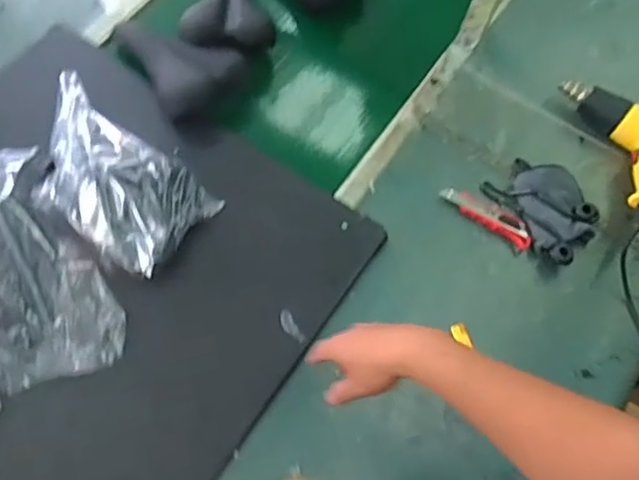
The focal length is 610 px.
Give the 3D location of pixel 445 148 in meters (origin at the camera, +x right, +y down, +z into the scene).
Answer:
(0.221, -0.161, 1.078)

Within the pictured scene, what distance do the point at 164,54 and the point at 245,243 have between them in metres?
0.362

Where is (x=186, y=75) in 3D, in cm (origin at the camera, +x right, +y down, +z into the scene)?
(-21.7, -26.8, 100.0)

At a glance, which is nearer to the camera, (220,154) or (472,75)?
(220,154)

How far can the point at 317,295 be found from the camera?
0.913 meters

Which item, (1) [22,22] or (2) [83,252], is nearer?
(2) [83,252]

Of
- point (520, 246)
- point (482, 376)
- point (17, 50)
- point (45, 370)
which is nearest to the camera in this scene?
point (482, 376)

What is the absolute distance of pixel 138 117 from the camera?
3.548ft

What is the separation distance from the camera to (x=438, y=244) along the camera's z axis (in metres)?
0.988

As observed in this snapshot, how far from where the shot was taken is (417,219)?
100.5cm

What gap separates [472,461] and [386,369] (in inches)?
12.87

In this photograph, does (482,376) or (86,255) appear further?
(86,255)

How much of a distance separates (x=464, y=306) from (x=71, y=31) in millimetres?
852

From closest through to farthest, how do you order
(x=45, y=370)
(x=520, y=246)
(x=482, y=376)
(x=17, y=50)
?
(x=482, y=376)
(x=45, y=370)
(x=520, y=246)
(x=17, y=50)

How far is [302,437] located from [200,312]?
230 mm

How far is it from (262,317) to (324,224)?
0.174 metres

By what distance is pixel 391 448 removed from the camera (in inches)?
34.17

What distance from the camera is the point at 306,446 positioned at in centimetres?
86.5

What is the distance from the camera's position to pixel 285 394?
34.50 inches

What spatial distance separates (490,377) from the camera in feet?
1.819

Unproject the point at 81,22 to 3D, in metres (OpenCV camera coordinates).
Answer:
(-0.439, -0.401, 1.135)

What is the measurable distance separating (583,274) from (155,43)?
32.24 inches

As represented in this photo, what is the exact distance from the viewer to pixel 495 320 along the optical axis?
3.126 feet
